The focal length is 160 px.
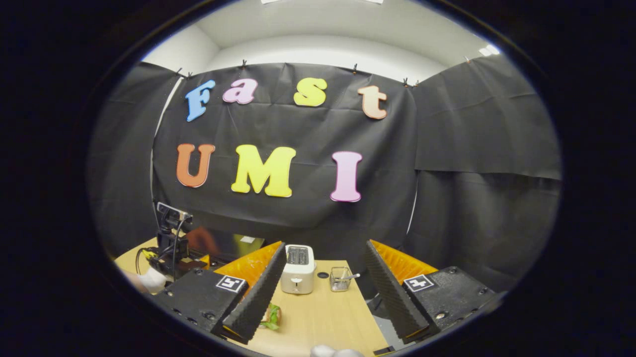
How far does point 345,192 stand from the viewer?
2.833ft

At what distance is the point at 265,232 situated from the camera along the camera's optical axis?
823 millimetres

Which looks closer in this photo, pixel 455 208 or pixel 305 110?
pixel 455 208

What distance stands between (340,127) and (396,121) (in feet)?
1.254

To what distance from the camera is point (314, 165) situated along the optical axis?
33.88 inches

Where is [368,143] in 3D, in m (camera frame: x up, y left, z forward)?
(0.255, -0.279, 0.864)

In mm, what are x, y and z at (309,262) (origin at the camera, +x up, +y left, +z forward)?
(-341, 38, 525)

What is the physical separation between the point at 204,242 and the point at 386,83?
58.84 inches

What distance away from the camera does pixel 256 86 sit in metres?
0.815

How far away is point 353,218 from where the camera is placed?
873mm

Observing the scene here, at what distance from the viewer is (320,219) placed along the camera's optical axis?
0.850 metres

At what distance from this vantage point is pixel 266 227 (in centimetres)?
82.4

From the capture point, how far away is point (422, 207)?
2.648 feet

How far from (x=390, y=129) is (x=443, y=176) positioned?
1.479 ft

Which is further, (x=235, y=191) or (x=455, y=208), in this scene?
(x=235, y=191)

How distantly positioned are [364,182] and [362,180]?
1.7 centimetres

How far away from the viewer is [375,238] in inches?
34.97

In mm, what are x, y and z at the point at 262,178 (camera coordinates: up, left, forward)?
(24, 315, 838)

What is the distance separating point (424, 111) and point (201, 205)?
5.244ft

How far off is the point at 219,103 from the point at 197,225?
932mm
